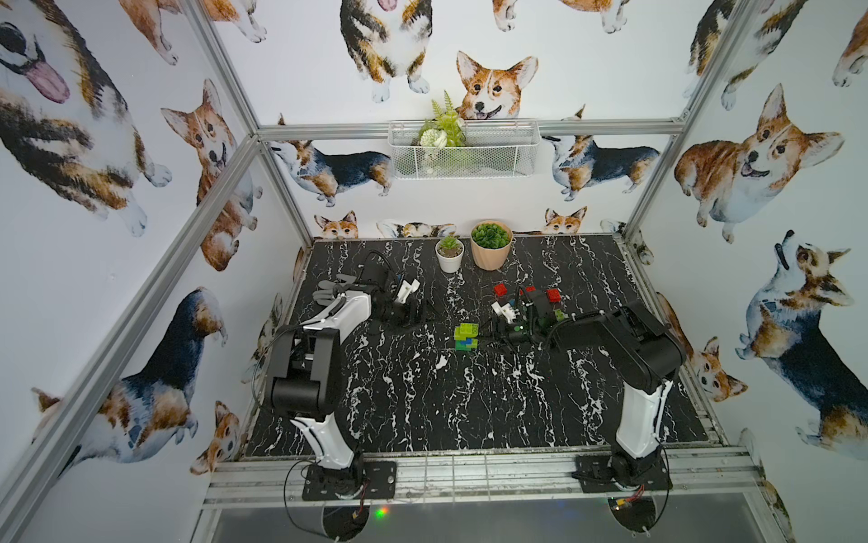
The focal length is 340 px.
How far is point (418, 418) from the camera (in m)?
0.846
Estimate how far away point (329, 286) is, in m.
1.099
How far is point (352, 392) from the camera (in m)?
0.886
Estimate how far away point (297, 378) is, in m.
0.493
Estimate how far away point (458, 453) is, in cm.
80.7
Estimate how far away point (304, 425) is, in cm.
52.5
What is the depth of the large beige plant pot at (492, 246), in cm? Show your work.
Physical span ~ 17.2 cm
Opposite edges: (492, 220), (492, 272)
Span in pixels = 272 - 220 = 52 px
Distance from the camera = focal length * physical span / span in pixels = 340 * 17.2 / 52 = 112.5 cm
